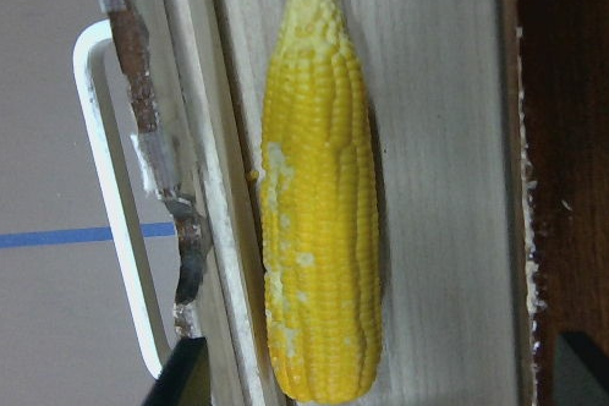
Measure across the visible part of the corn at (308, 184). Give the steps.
Real size ~ 4.7 cm
Edges: (259, 187), (375, 181)
Size in pixels = sqrt((375 - 259)**2 + (187 - 181)**2) = 116 px
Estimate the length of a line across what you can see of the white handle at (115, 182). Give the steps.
Real size ~ 15.7 cm
Edges: (87, 27), (151, 374)
Size in pixels = sqrt((151 - 87)**2 + (374 - 27)**2) = 353 px
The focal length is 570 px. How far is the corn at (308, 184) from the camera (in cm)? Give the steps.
Distance from the camera = focal length * real size / size in pixels = 570 * 4.7 / 116 = 23.1 cm
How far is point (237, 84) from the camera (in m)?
0.256
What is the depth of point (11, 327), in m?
0.419
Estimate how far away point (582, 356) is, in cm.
12.9
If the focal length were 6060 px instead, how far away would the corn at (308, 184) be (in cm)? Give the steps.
Distance from the camera = focal length * real size / size in pixels = 6060 * 4.7 / 116 = 245.5 cm
